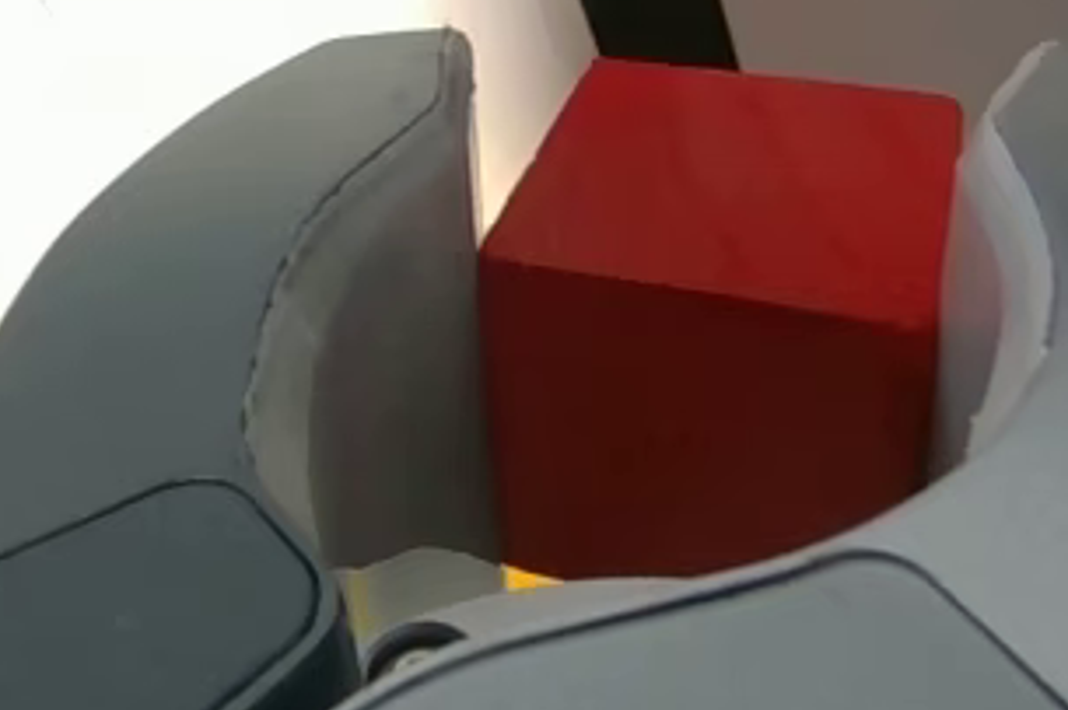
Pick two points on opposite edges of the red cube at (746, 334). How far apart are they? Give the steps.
True span ≈ 3.7 cm
Endpoints: (482, 307), (935, 354)
Span in pixels = √((935 - 482)² + (354 - 307)²) = 455 px
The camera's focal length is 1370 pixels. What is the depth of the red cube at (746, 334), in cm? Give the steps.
Distance = focal length × true span / span in pixels = 1370 × 3.7 / 455 = 11.1 cm
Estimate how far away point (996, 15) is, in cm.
17.0
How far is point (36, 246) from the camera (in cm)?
23.5
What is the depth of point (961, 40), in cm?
17.3
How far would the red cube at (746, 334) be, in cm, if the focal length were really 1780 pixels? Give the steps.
Distance = focal length × true span / span in pixels = 1780 × 3.7 / 455 = 14.5 cm
